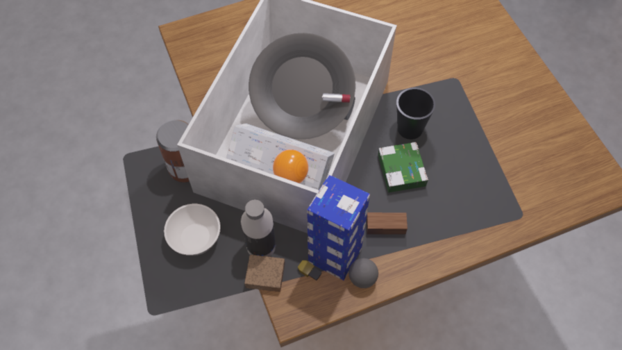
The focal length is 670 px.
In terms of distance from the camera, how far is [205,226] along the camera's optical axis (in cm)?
122.4

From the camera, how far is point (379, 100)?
135.5cm

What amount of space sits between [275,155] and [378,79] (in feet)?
0.796

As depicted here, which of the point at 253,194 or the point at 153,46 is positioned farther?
the point at 153,46

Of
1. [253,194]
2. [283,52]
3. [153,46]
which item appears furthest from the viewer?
[153,46]

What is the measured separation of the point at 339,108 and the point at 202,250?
1.186ft

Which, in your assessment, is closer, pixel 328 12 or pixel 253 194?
pixel 253 194

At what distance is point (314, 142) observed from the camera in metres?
1.313

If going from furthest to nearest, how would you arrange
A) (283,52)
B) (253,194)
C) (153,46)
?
(153,46), (283,52), (253,194)

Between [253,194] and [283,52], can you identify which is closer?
[253,194]

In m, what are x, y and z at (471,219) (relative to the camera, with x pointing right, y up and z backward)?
(0.295, -0.081, -1.233)

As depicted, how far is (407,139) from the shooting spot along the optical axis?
1319mm

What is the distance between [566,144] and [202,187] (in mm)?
708

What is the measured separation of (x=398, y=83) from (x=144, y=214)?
57.4 cm

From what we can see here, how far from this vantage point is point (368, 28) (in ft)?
4.159

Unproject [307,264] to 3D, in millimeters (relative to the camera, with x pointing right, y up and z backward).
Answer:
(-7, -157, -1180)

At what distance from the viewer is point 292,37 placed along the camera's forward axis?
125.8 centimetres

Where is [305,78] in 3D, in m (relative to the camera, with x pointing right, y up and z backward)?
(-0.011, 0.181, -1.263)

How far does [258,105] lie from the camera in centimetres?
125.4

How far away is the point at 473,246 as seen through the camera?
1.207 meters

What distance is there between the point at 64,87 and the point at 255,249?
1481 mm

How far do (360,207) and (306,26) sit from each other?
0.477m

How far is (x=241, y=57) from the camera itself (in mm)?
1260
